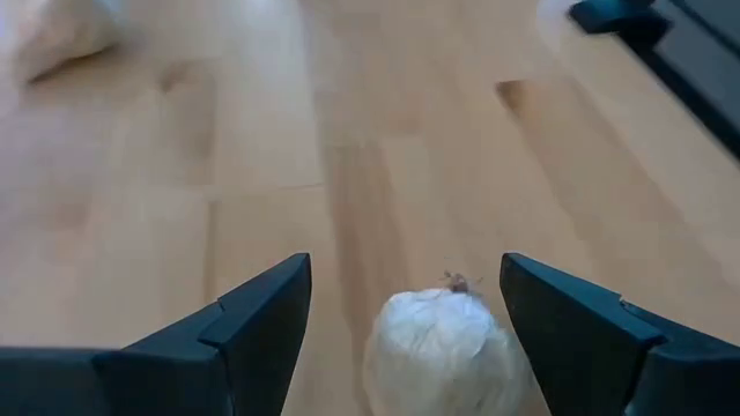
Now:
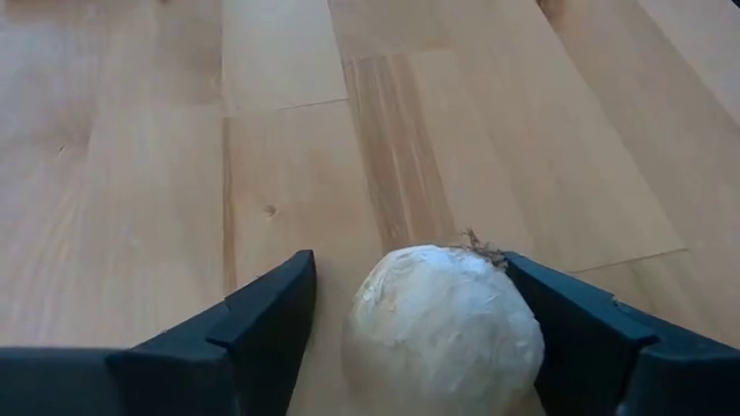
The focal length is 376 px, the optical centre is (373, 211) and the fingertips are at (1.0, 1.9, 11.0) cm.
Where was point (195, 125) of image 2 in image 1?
[184, 207]
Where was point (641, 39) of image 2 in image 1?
[590, 132]
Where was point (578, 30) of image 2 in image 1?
[536, 121]
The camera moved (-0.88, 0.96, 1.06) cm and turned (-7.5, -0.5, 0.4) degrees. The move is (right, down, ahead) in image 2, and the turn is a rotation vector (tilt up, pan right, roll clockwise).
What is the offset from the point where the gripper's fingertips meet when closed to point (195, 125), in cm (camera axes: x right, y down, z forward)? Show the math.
Match in image 1: (184, 207)
Lens distortion: small
Without the rotation = (184, 207) rotated by (7.5, 0.5, -0.4) degrees = (186, 159)
Shift in y = 159 − 125 = 34 px
Pixels from centre = 159 − 211 = -52 px
Depth = (focal length × move down − pixels from centre × move ahead) ÷ shift = (376 × 0.96 − (-52) × 1.06) ÷ 34 = (360.96 − (-55.12)) ÷ 34 = 416.08 ÷ 34 = 12.2 cm
Right of the camera = (x − centre x) × depth ÷ focal length = (195 − 373) × 12.2 ÷ 376 = -5.8 cm
Down from the camera = (y − centre y) × depth ÷ focal length = (125 − 211) × 12.2 ÷ 376 = -2.8 cm
Offset = (right, down, depth) − fingertips = (-5.8, -2.8, 12.2) − (1.0, 1.9, 11.0) = (-6.8, -4.7, 1.2) cm
Between the fingers? no
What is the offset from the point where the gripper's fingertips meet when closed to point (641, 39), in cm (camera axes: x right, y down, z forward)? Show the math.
Match in image 1: (590, 132)
Lens distortion: small
Without the rotation = (590, 132) rotated by (7.5, 0.5, -0.4) degrees = (602, 77)
Shift in x = 602 − 641 = -39 px
Pixels from centre = 602 − 373 = 229 px
Depth = (focal length × move right − pixels from centre × move ahead) ÷ shift = (376 × (-0.88) − 229 × 1.06) ÷ (-39) = (-330.88 − 242.74) ÷ (-39) = -573.62 ÷ (-39) = 14.7 cm
Right of the camera = (x − centre x) × depth ÷ focal length = (641 − 373) × 14.7 ÷ 376 = 10.5 cm
Down from the camera = (y − centre y) × depth ÷ focal length = (39 − 211) × 14.7 ÷ 376 = -6.7 cm
Offset = (right, down, depth) − fingertips = (10.5, -6.7, 14.7) − (1.0, 1.9, 11.0) = (9.5, -8.6, 3.7) cm
Between the fingers? no
